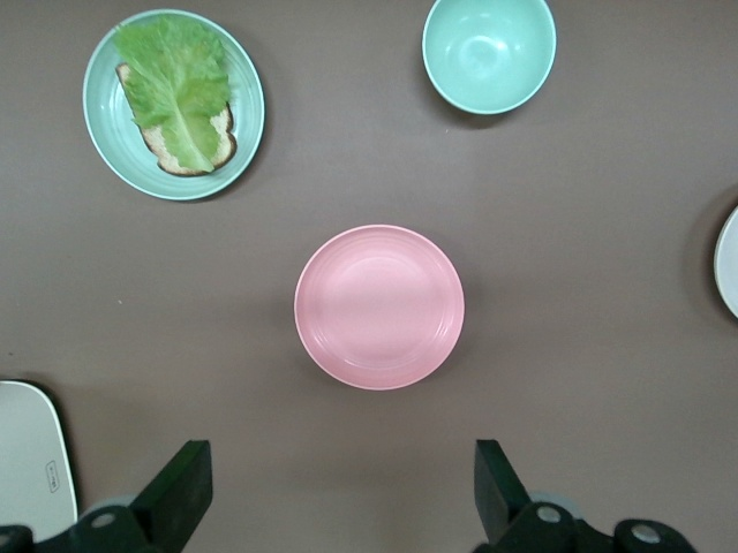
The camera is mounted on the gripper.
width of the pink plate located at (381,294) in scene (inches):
7.7
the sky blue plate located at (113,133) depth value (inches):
19.8
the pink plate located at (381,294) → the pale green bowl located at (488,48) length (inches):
11.8
